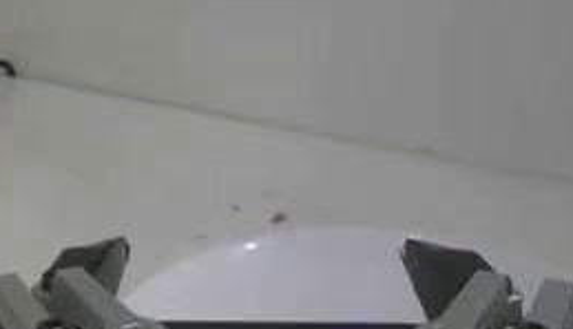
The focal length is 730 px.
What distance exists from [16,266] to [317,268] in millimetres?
169

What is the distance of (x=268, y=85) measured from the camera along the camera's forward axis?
621mm

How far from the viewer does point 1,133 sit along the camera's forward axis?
55.8cm

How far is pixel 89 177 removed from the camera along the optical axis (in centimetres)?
51.0

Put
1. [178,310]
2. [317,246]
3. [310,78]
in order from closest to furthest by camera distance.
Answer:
[178,310], [317,246], [310,78]

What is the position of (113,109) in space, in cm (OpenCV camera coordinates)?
(-15.2, -4.9, 62.7)

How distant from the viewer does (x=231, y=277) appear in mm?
394

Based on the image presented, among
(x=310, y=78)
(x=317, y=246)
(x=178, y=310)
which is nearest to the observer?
(x=178, y=310)

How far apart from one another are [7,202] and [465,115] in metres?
0.356

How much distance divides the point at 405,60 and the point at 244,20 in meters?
0.137

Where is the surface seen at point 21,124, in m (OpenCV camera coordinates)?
(-0.216, -0.032, 0.575)

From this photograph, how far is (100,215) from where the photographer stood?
465mm

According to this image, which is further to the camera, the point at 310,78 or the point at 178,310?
the point at 310,78

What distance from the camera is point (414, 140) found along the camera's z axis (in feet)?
2.010

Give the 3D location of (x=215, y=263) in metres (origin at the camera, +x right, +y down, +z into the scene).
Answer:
(-0.039, 0.053, 0.397)

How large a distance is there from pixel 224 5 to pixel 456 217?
253 millimetres

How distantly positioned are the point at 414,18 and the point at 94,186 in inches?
10.93

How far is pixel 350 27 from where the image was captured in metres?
0.585

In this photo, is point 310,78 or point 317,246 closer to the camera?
point 317,246

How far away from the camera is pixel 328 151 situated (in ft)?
1.970

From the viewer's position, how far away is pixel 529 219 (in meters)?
0.534

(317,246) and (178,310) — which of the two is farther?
(317,246)

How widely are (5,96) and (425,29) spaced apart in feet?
1.201
